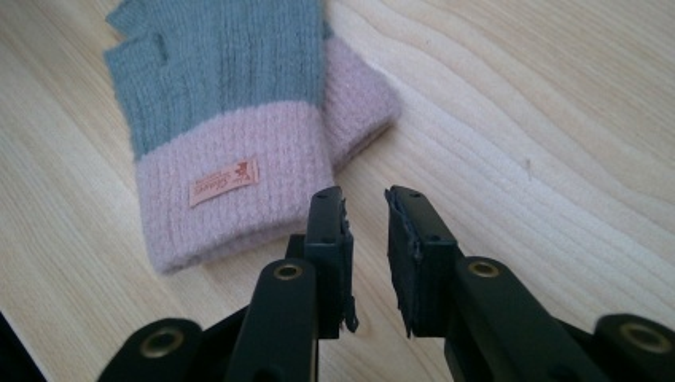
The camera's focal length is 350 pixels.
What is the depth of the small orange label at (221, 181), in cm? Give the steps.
Real span ≈ 3.0 cm
Edges: (190, 194), (256, 168)
Span in the image = √((256 − 190)² + (194 − 168)²) = 71 px
Depth = focal length × real span / span in the image = 350 × 3.0 / 71 = 14.8 cm
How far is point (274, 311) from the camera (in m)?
0.06
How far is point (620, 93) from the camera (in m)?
0.16
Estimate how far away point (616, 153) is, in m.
0.15
